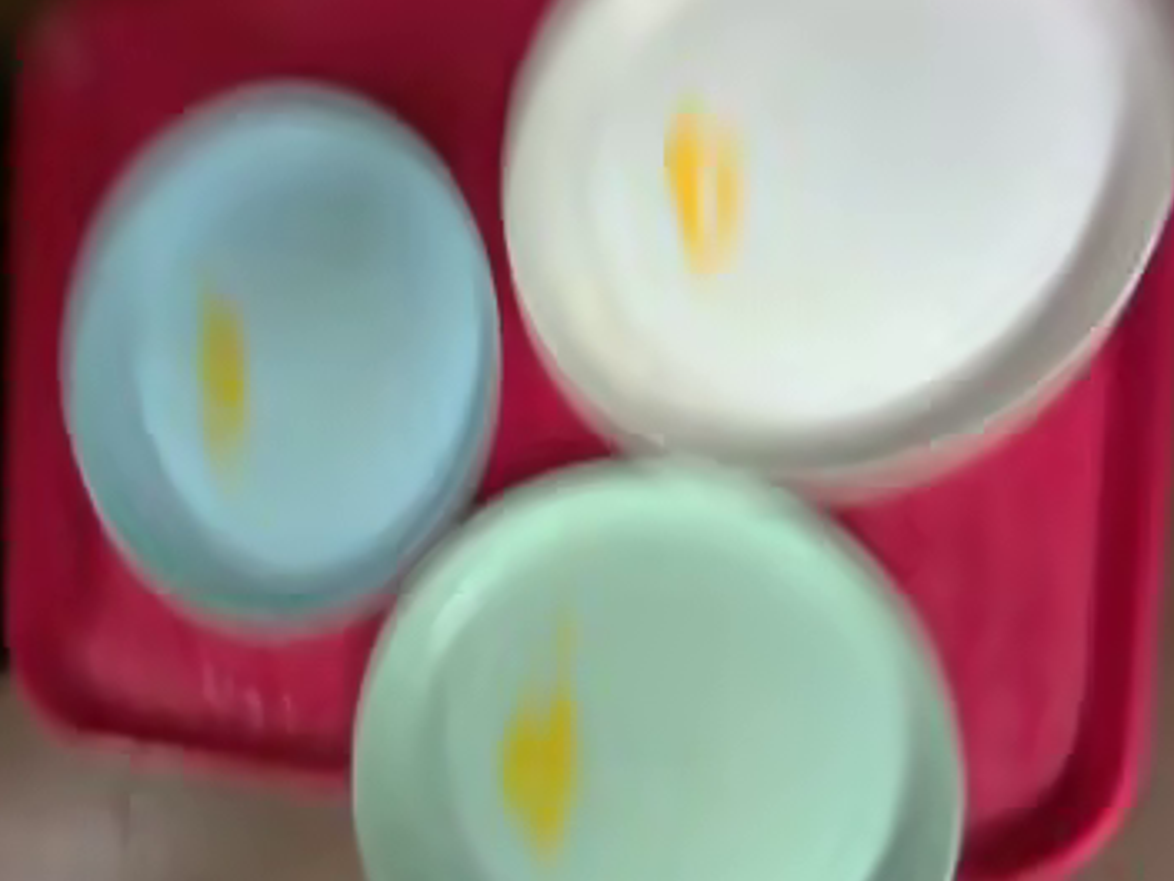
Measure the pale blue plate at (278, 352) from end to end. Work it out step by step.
True span ~ 21.2 cm
Edge pixels: (280, 81), (280, 635)
Span in the image = 635 - 81 = 554 px
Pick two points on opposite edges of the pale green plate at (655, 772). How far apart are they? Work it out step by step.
True span ~ 18.6 cm
Edge pixels: (355, 787), (962, 787)
Span in the image = 962 - 355 = 607 px
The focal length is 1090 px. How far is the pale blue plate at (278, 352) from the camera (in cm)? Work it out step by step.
Distance from the camera = focal length * true span / span in the image = 1090 * 21.2 / 554 = 41.7 cm
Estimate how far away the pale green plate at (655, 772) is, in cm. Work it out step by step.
Distance from the camera = focal length * true span / span in the image = 1090 * 18.6 / 607 = 33.4 cm
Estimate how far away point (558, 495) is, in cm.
35.1
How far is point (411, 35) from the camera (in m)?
0.40
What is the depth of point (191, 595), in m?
0.42
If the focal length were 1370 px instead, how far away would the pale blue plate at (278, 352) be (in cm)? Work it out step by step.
Distance from the camera = focal length * true span / span in the image = 1370 * 21.2 / 554 = 52.4 cm
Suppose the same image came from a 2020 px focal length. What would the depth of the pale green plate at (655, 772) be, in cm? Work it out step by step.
Distance from the camera = focal length * true span / span in the image = 2020 * 18.6 / 607 = 61.9 cm
